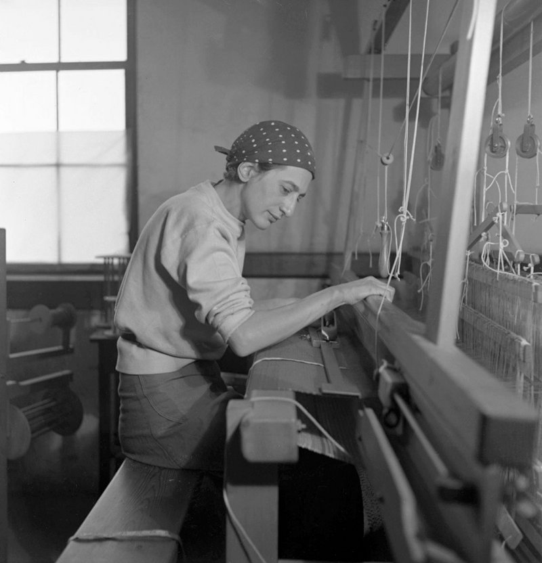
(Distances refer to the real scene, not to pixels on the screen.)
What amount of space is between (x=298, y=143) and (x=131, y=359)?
0.73 metres

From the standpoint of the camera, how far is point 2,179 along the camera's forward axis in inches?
147

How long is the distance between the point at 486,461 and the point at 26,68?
12.4 ft

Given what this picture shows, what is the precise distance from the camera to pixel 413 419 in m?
0.85

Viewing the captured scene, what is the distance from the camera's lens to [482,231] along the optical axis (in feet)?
5.46

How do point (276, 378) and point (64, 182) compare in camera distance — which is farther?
point (64, 182)

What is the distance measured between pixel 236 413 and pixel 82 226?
112 inches

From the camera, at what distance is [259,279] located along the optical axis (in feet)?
11.0

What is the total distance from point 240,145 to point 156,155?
69.3 inches

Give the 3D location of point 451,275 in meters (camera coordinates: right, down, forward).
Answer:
(0.24, -0.01, 0.83)

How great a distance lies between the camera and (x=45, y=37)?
3.66 m

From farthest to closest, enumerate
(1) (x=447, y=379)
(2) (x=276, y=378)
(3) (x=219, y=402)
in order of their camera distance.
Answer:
1. (3) (x=219, y=402)
2. (2) (x=276, y=378)
3. (1) (x=447, y=379)

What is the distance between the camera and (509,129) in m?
2.79

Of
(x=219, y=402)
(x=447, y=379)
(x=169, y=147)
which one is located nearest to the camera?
(x=447, y=379)

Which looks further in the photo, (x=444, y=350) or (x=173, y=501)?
(x=173, y=501)

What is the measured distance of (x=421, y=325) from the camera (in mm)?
1168

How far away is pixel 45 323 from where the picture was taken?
11.0ft

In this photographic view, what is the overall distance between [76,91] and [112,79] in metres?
0.23

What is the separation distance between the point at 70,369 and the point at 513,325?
2.94 meters

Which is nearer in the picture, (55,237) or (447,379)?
(447,379)

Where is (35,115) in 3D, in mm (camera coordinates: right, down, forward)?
(-1408, -995, 3719)

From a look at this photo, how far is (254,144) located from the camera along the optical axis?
1643 mm

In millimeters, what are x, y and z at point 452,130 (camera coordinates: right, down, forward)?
(251, -209, 857)
